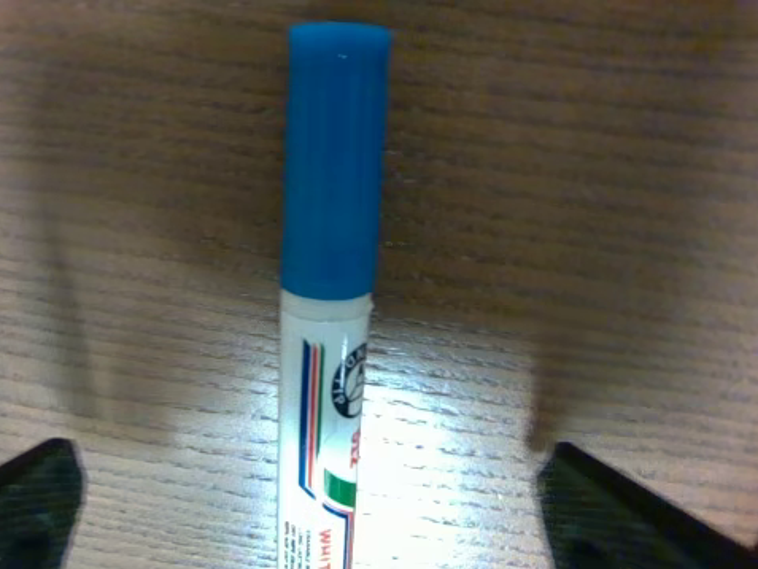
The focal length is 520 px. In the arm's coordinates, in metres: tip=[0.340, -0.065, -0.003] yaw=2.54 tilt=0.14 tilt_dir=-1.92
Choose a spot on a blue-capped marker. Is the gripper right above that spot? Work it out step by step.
Blue-capped marker: pixel (339, 62)
Spot straight below the gripper: (300, 469)
Error right in the picture ≈ 0.004 m
Error up in the picture ≈ 0.070 m
Picture right, in the arm's axes = (cos(yaw), sin(yaw)) = (cos(2.54), sin(2.54)) = (-0.824, 0.566)
Picture up, in the arm's axes = (-sin(yaw), cos(yaw)) = (-0.566, -0.824)
Move = error right × picture right + error up × picture up = 0.004 × (-0.824, 0.566) + 0.070 × (-0.566, -0.824) = (-0.043, -0.055) m
Target = tip + move = (0.340, -0.065) + (-0.043, -0.055) = (0.297, -0.120) m
Distance to move = √((-0.043)² + (-0.055)²) = 0.070 m
Lined up (within 0.02 m)? 0.070 ≥ 0.02, so no
